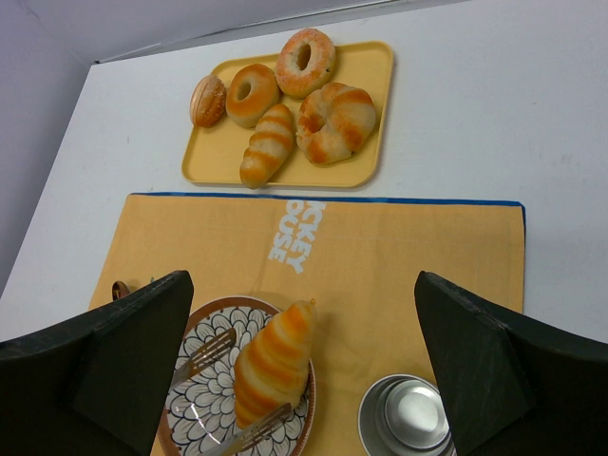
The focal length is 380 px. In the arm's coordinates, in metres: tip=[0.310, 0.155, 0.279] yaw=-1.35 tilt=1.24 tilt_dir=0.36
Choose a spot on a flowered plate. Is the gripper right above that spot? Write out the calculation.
Flowered plate: pixel (199, 420)
Where the gripper would land: (404, 333)
Error right in the picture ≈ -0.240 m
Error up in the picture ≈ -0.093 m
Picture right, in the arm's axes = (cos(yaw), sin(yaw)) = (cos(-1.35), sin(-1.35)) = (0.219, -0.976)
Picture up, in the arm's axes = (-sin(yaw), cos(yaw)) = (0.976, 0.219)
Move = error right · picture right + error up · picture up = -0.240 · (0.219, -0.976) + (-0.093) · (0.976, 0.219) = (-0.143, 0.214) m
New position = tip + move = (0.310, 0.155) + (-0.143, 0.214) = (0.167, 0.369) m
Length of the move = √((-0.143)² + 0.214²) = 0.257 m
Lined up (within 0.02 m)? 0.257 ≥ 0.02, so no
